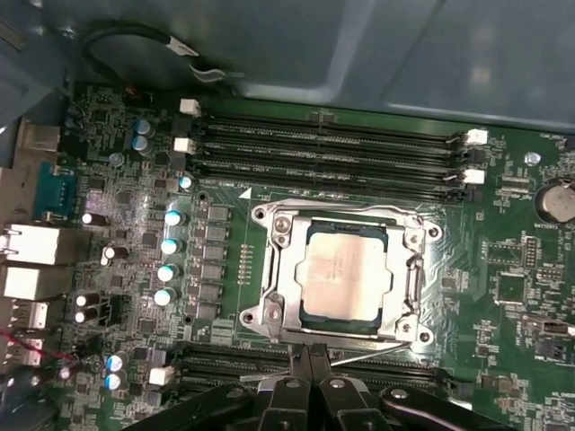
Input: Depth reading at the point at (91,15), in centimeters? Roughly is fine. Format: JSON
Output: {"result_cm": 14}
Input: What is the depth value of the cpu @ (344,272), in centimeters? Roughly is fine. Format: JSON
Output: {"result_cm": 18}
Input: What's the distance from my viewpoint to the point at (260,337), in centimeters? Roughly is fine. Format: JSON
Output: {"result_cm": 19}
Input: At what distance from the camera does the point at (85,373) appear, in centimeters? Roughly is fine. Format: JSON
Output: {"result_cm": 19}
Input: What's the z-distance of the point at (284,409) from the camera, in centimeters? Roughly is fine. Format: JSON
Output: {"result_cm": 9}
